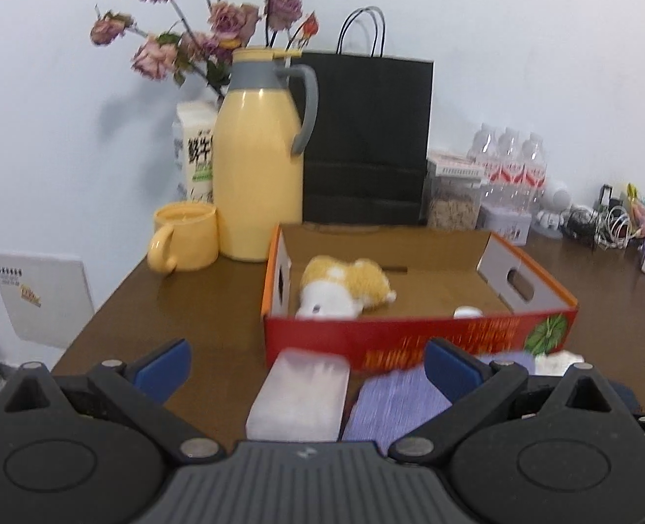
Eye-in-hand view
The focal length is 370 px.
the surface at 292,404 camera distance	9.9 inches
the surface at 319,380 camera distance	11.1 inches
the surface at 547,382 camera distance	3.4 inches
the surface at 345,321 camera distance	11.9 inches
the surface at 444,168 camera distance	23.5 inches
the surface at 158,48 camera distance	17.5 inches
